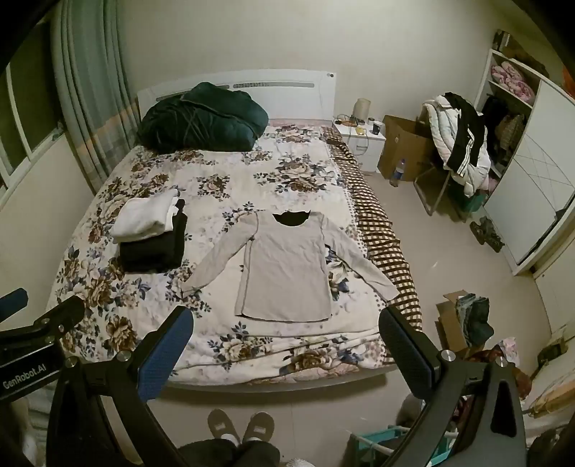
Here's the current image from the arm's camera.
camera to the spot at (408, 112) distance pls
Tell me briefly.
The camera depth at the spot at (408, 112) is 2.13m.
camera to the spot at (171, 180) distance pls
Tell me briefly.
The camera depth at the spot at (171, 180) is 1.39m.
camera to the spot at (276, 79) distance pls
Tell me briefly.
The camera depth at the spot at (276, 79) is 1.82m.
